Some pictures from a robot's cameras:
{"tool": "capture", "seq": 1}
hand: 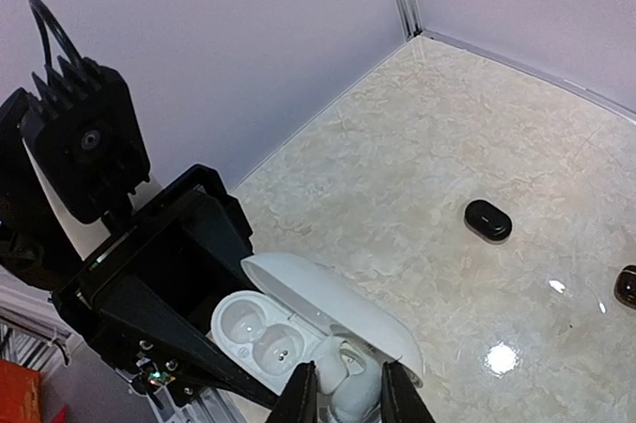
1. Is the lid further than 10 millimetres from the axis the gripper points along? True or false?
true
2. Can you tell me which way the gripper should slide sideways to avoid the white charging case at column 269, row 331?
right
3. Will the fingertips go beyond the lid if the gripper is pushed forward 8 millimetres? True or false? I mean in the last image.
false
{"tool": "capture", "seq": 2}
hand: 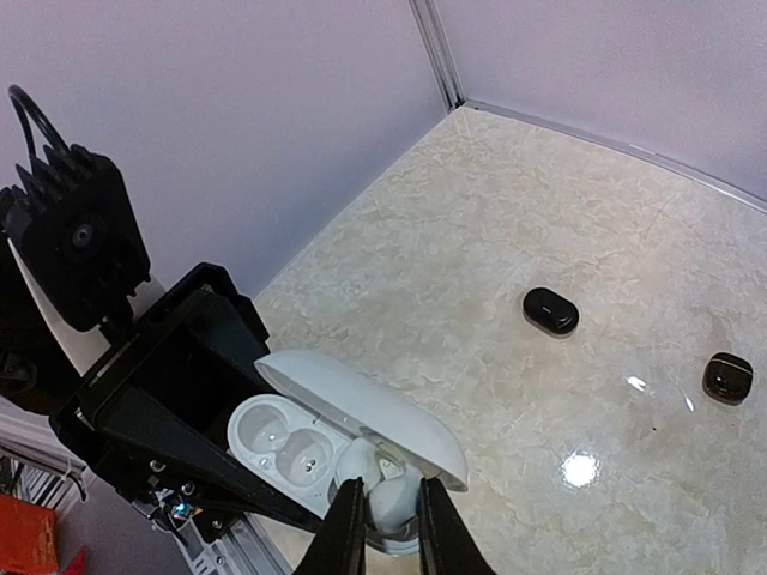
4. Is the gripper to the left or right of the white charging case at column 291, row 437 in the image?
right
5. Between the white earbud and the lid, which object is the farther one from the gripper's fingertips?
lid
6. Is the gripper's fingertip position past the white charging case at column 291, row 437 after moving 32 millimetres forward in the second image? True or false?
true
